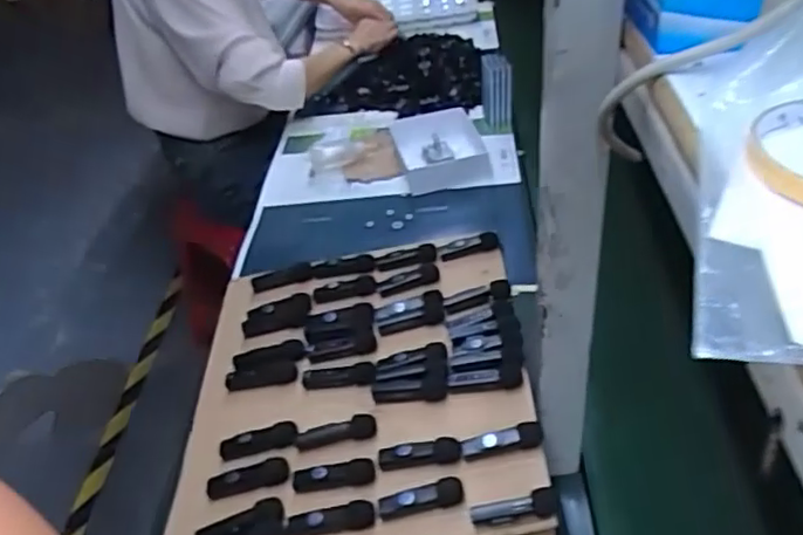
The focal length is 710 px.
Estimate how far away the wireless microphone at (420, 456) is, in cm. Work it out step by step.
Opposite edges: (378, 458), (462, 448)
True size across the line of sight ~ 6.7 cm
Size in the image = sqrt((462 - 378)**2 + (458 - 448)**2) = 85 px
Distance = focal length * true size / size in the image = 710 * 6.7 / 85 = 56.0 cm
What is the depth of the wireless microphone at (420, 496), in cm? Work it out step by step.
Opposite edges: (378, 512), (462, 487)
True size across the line of sight ~ 6.6 cm
Size in the image = sqrt((462 - 378)**2 + (512 - 487)**2) = 88 px
Distance = focal length * true size / size in the image = 710 * 6.6 / 88 = 53.2 cm
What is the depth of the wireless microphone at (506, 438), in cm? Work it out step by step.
Opposite edges: (460, 448), (543, 432)
True size across the line of sight ~ 6.6 cm
Size in the image = sqrt((543 - 460)**2 + (448 - 432)**2) = 85 px
Distance = focal length * true size / size in the image = 710 * 6.6 / 85 = 55.1 cm
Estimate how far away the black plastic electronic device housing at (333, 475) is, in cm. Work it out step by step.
Opposite edges: (292, 482), (375, 470)
True size across the line of sight ~ 6.6 cm
Size in the image = sqrt((375 - 292)**2 + (482 - 470)**2) = 84 px
Distance = focal length * true size / size in the image = 710 * 6.6 / 84 = 55.8 cm
